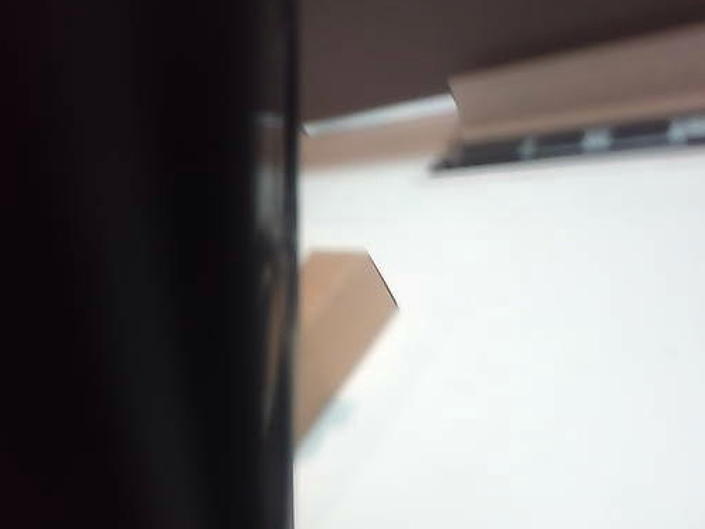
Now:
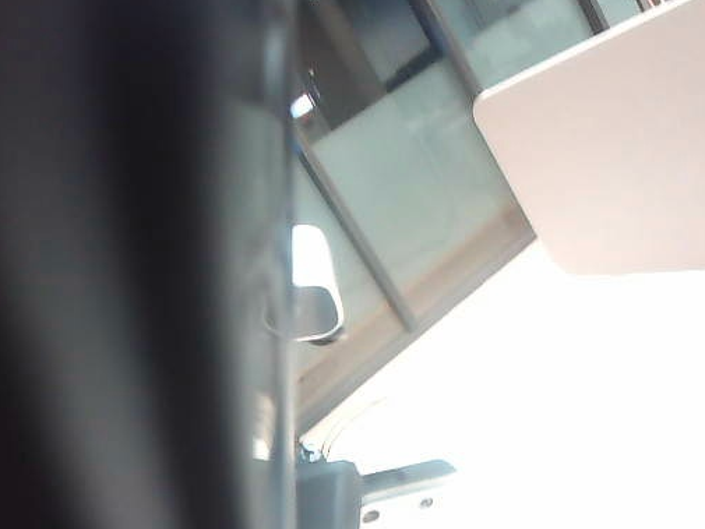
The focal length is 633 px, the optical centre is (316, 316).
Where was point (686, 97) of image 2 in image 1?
out of view
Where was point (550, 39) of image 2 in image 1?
out of view
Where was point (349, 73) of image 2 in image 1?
out of view
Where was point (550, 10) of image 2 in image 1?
out of view
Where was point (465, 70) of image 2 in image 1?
out of view
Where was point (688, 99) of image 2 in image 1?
out of view
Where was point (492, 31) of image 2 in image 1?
out of view
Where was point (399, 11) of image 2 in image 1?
out of view
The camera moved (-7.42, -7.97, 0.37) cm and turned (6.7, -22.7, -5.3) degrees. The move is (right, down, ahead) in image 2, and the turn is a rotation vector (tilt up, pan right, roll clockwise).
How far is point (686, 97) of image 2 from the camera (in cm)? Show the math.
Same point in image 1: out of view, so can't triangulate
Estimated depth: about 67.6 cm
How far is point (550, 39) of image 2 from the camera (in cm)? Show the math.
Same point in image 1: out of view, so can't triangulate
Estimated depth: about 350.1 cm
